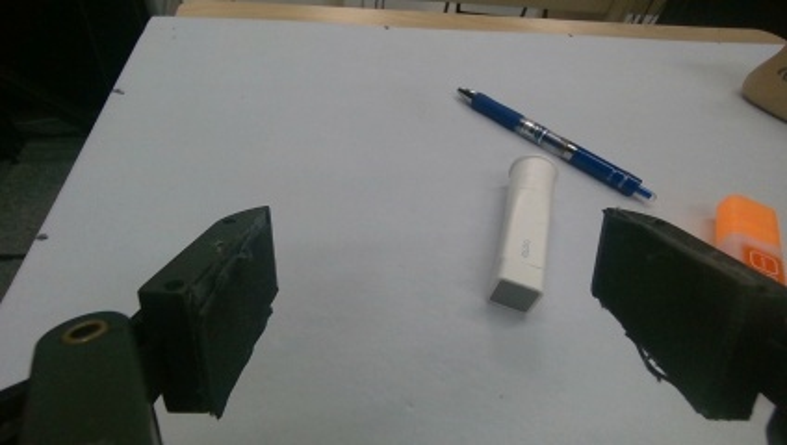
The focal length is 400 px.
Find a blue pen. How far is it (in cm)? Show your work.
Pixel: (526, 127)
Opposite edges: (461, 94), (653, 198)
Apparent size = sqrt((653 - 461)^2 + (198 - 94)^2) = 218 px
True size: about 14.5 cm
Depth = focal length * true size / apparent size = 400 * 14.5 / 218 = 26.6 cm
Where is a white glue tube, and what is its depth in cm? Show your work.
Pixel: (516, 280)
Opposite edges: (504, 229), (546, 236)
Apparent size = sqrt((546 - 504)^2 + (236 - 229)^2) = 43 px
True size: about 1.9 cm
Depth = focal length * true size / apparent size = 400 * 1.9 / 43 = 17.7 cm
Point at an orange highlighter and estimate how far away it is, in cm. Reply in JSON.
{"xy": [747, 219], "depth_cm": 21.8}
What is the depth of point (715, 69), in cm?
41.6
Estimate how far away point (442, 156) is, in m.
0.25
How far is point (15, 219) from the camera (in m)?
0.97
